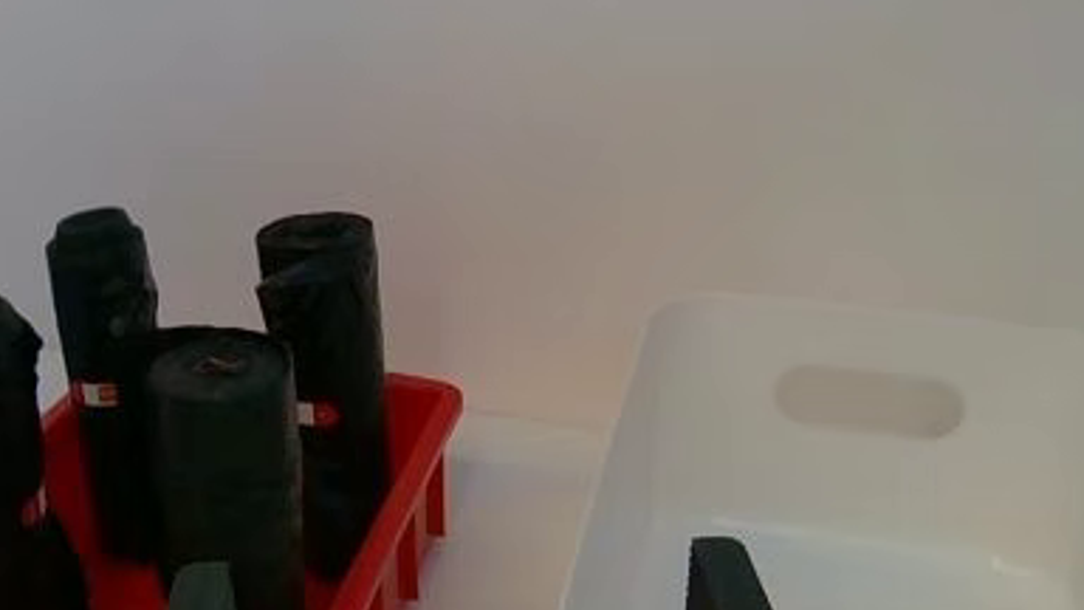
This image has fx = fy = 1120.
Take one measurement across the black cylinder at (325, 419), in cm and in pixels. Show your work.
Physical size ≈ 15.8 cm
Edge pixels: (313, 216), (336, 577)
Size in pixels = √((336 - 313)² + (577 - 216)²) = 362 px
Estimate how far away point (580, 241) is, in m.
0.574
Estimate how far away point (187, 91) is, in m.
0.604
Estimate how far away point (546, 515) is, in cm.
53.9
